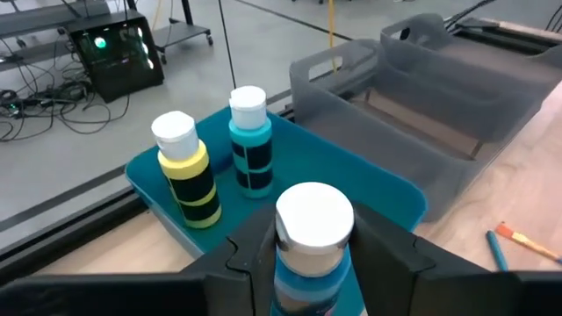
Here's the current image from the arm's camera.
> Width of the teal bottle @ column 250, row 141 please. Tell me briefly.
Looks like 3.1 cm.
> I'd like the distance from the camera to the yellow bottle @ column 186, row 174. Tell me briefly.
Roughly 19.4 cm.
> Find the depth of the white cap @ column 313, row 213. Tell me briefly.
About 9.2 cm from the camera.
